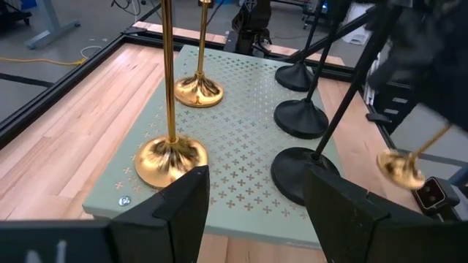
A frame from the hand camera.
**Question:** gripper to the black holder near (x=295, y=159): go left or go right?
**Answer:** Right.

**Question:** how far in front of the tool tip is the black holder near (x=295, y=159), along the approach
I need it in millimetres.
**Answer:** 121 millimeters.

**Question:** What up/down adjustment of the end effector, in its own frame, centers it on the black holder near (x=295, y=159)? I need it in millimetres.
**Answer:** 51 millimeters down.

